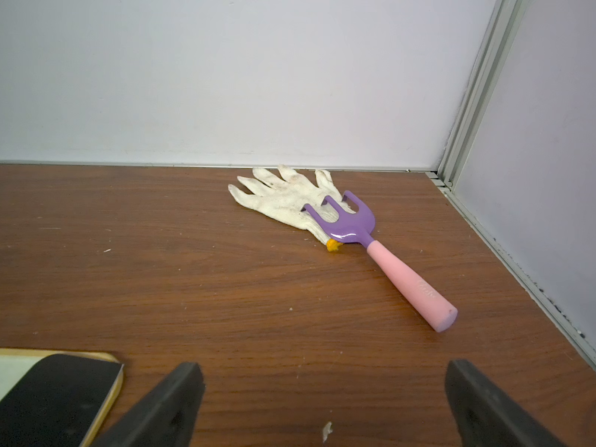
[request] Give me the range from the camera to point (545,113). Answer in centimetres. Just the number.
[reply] 33.3
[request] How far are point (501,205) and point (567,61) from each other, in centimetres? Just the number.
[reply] 19.6
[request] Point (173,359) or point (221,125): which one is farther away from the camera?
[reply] point (221,125)
